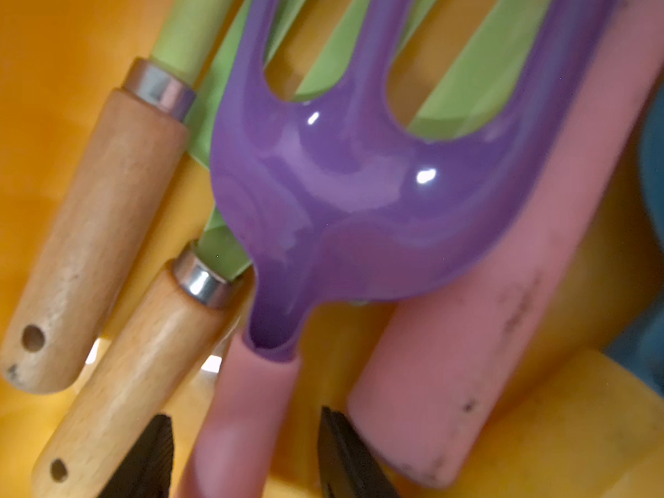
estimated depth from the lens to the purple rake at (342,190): 86 mm.
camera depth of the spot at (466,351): 90 mm.
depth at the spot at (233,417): 86 mm.
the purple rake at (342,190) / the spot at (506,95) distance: 38 mm.
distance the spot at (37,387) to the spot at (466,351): 117 mm.
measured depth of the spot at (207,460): 86 mm.
